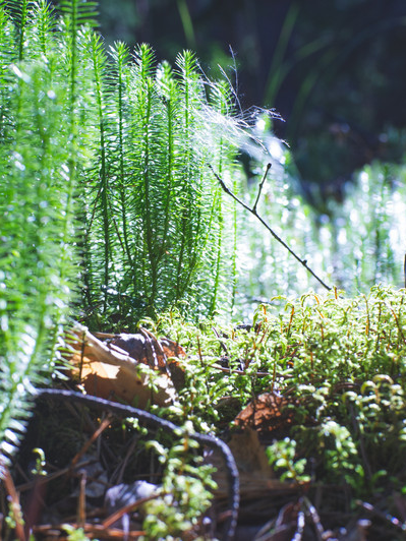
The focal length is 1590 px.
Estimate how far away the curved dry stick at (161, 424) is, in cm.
58.6
